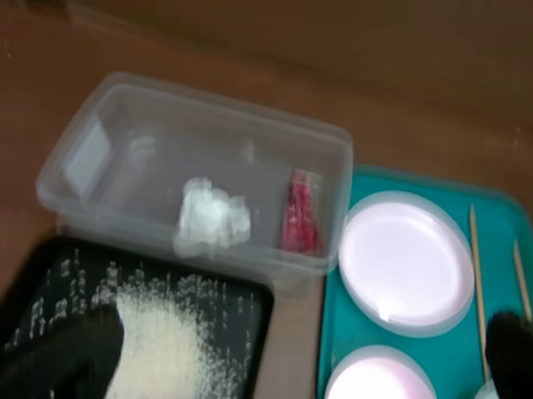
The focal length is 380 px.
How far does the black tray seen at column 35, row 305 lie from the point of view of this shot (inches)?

About 16.1 inches.

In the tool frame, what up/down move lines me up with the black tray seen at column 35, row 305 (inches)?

8.7 inches down.

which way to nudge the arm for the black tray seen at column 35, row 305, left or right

Left.

